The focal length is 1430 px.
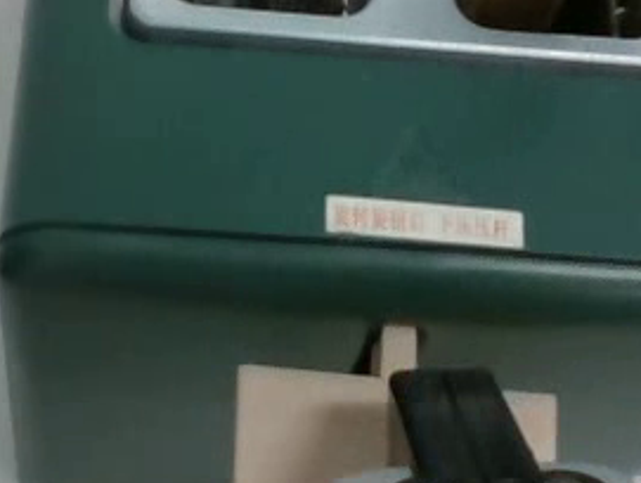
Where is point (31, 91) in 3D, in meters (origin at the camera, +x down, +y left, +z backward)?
(-0.024, 0.047, -0.230)

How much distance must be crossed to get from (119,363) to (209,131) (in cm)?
4.7

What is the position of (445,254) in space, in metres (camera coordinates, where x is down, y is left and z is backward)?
(0.002, -0.019, -0.223)

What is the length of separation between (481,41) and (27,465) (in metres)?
0.145

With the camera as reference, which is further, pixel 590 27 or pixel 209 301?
pixel 590 27

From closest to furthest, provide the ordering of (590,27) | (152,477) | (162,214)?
(162,214) < (590,27) < (152,477)

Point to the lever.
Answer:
(282, 434)

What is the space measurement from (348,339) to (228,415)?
5.0 centimetres

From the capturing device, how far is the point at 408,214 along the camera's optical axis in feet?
0.739

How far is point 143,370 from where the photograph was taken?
0.251m

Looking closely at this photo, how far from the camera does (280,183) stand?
0.225 m

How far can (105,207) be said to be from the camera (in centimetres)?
22.1

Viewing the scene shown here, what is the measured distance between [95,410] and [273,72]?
0.080m

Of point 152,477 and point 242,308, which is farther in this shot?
point 152,477

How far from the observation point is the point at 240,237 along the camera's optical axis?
0.727ft

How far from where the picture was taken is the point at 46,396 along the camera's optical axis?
26.7 centimetres

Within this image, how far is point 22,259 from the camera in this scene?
0.221 metres

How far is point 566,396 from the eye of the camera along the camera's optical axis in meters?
0.254
